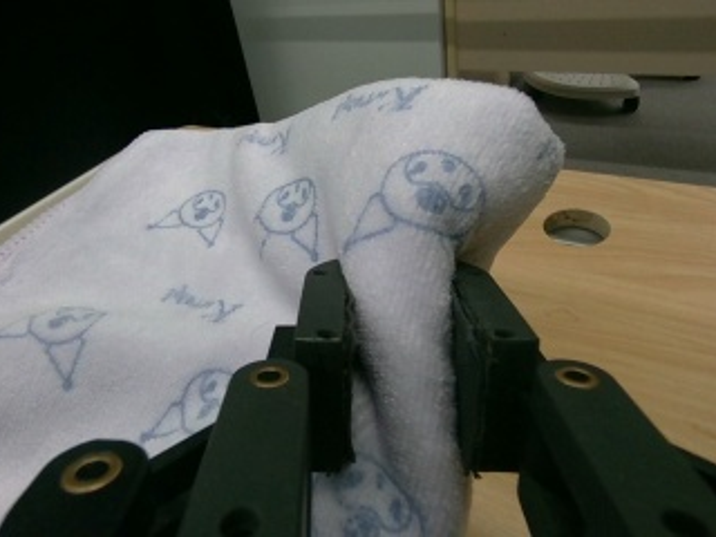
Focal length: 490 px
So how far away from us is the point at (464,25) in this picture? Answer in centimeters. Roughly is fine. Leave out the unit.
132
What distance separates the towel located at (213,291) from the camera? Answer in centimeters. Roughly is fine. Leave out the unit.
12
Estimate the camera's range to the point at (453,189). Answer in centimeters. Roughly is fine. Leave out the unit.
9
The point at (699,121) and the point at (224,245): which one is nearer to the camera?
point at (224,245)
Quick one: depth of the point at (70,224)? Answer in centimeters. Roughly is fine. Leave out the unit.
16
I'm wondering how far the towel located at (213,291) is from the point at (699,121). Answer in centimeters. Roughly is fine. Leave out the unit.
188
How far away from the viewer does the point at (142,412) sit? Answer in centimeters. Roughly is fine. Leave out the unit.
9
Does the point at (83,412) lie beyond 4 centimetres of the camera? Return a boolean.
True
